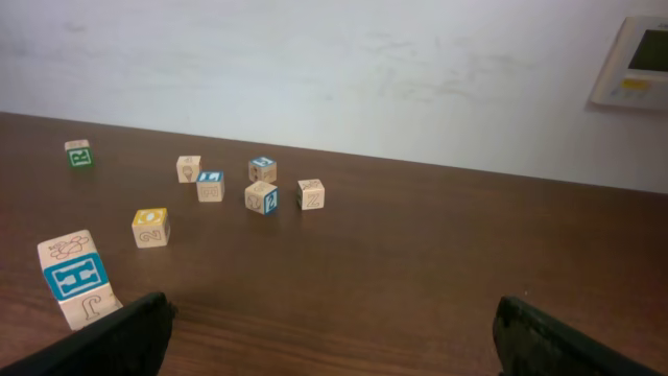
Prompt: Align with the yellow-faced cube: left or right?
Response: Left

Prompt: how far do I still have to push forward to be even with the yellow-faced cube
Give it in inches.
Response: 9.2 inches

